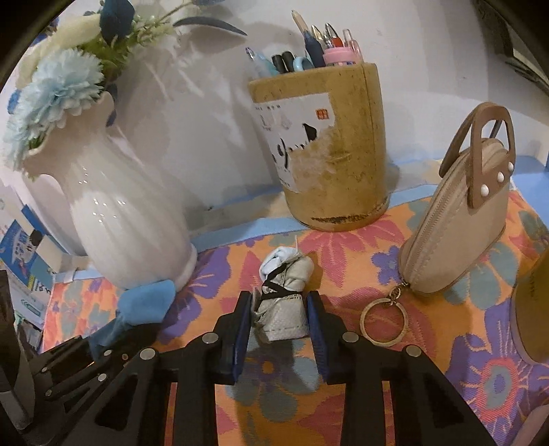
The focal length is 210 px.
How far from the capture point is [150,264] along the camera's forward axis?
13.6cm

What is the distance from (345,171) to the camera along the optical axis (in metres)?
0.127

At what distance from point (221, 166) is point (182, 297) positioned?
0.146m

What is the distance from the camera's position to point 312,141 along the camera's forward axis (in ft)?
0.382

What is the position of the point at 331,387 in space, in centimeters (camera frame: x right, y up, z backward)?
(3.0, -7.7, -9.3)

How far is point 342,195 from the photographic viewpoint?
0.459ft

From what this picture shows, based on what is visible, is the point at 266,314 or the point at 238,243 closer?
the point at 266,314

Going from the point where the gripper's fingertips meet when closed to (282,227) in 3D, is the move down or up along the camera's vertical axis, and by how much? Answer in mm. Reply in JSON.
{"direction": "up", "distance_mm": 51}

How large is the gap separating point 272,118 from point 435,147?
21.8 centimetres

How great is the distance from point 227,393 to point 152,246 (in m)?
0.111

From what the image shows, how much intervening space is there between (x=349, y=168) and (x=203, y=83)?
16.1 cm

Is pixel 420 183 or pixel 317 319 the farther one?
pixel 420 183

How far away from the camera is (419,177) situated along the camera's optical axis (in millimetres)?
183

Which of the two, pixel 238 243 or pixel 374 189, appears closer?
pixel 374 189

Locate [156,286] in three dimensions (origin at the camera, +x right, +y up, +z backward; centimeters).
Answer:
(-9.1, -3.2, -14.0)

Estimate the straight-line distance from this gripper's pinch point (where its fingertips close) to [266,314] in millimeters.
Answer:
19

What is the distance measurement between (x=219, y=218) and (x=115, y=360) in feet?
0.582

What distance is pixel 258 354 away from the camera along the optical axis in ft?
0.386

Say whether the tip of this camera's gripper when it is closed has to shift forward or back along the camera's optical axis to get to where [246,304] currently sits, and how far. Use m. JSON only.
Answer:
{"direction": "back", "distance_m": 0.024}

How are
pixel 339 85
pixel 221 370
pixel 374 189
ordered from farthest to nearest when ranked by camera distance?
pixel 374 189 → pixel 339 85 → pixel 221 370

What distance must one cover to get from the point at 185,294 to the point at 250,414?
11.1 centimetres

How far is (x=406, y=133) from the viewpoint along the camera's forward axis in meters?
0.187

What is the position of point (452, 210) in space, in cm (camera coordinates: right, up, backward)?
(7.5, 1.4, -6.7)

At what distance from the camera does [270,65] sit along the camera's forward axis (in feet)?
0.388

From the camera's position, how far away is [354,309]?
0.119 meters

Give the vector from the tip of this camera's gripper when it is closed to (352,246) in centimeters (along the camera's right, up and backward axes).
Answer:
(5.4, 3.5, -1.9)

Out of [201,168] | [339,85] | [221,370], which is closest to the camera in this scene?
[221,370]
